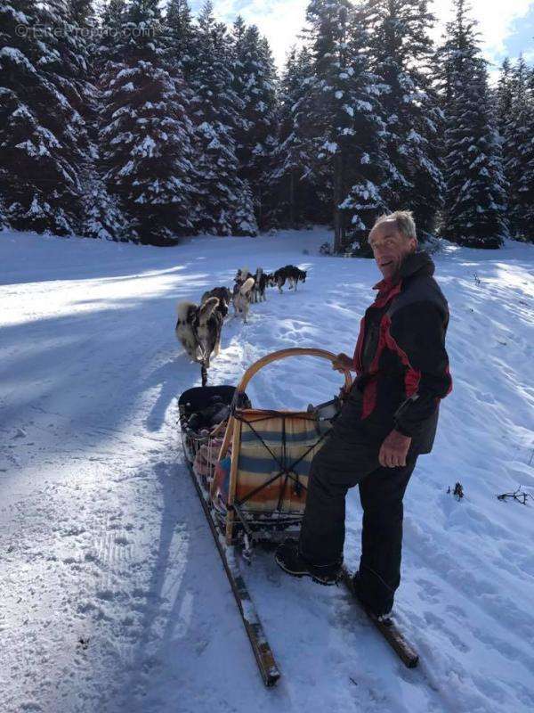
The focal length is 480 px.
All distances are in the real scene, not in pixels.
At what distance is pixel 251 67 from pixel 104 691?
40.1m

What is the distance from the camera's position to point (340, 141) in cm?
2556

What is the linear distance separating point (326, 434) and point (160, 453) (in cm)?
194

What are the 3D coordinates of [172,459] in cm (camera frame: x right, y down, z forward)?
(-84, 91, 427)

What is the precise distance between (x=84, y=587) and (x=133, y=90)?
2848cm

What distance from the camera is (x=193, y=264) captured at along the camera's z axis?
66.8 feet

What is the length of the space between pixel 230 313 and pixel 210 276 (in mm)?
5821

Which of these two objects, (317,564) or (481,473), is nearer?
(317,564)

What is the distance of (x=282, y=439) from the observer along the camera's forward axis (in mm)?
2975

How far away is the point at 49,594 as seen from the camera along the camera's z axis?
2.69 m

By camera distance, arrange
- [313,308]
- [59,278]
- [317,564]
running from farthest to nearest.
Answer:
[59,278] > [313,308] > [317,564]

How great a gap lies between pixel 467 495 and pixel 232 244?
82.9 feet

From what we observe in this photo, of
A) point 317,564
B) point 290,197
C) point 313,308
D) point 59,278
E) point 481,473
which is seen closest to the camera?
point 317,564

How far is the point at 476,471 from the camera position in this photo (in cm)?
518

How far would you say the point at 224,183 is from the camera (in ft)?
103

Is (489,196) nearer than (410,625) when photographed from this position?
No

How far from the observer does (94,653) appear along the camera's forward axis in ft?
7.79

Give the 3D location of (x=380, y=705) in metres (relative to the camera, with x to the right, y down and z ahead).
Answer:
(0.52, 1.60, 2.20)

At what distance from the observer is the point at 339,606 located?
108 inches

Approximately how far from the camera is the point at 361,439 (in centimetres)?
238

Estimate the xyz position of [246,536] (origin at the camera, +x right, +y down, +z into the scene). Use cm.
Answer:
(-12, 111, 297)

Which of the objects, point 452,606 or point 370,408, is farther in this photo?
point 452,606

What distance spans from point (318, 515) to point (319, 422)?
2.02 ft
